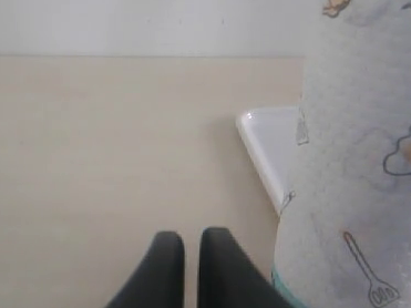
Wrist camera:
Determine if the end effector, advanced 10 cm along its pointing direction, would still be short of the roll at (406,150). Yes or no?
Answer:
no
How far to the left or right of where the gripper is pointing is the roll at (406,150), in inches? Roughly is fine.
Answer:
right: 3 in
